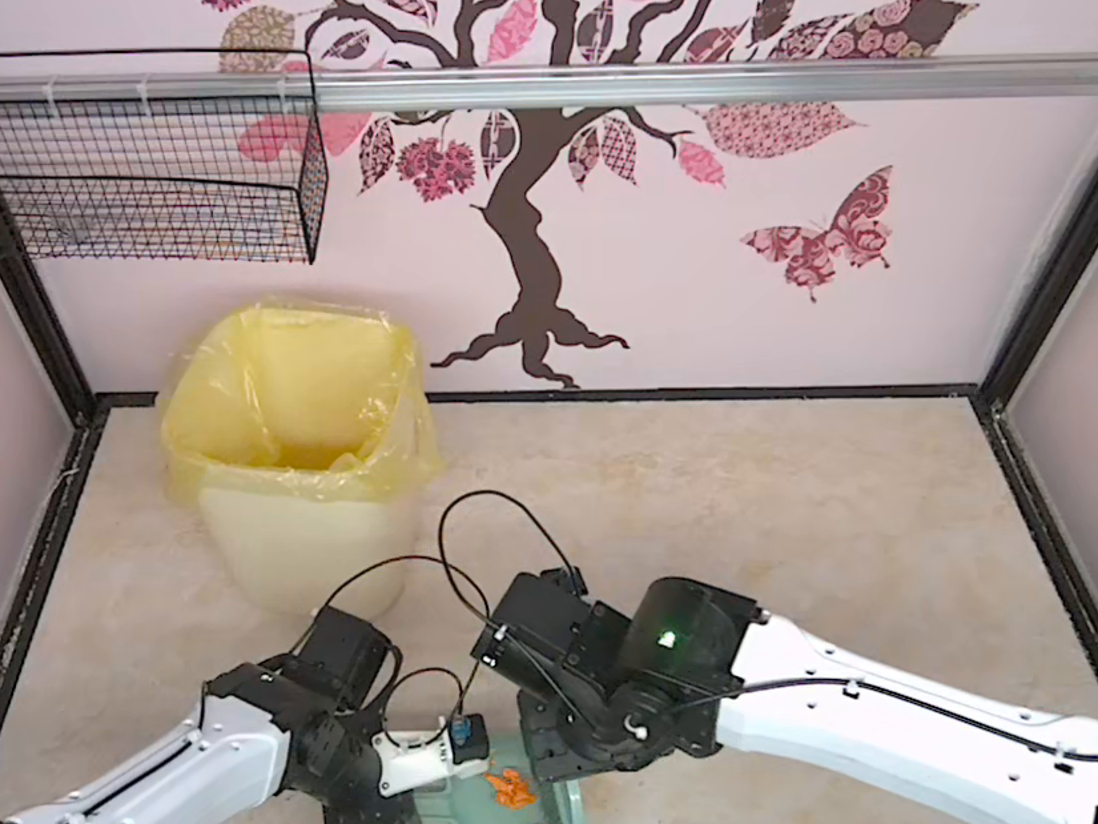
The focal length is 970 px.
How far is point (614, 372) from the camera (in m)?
1.251
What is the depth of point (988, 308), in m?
1.221
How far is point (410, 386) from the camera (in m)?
0.883
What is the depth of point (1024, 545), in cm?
108.8
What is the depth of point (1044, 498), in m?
1.194
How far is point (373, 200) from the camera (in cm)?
106.4
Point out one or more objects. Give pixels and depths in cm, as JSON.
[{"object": "yellow bin liner bag", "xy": [265, 398], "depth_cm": 99.9}]
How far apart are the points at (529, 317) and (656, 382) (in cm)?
19.6
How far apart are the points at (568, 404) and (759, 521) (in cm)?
27.8
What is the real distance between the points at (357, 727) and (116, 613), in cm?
37.0
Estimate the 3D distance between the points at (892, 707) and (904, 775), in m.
0.033
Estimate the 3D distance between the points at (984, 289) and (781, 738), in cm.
91.3
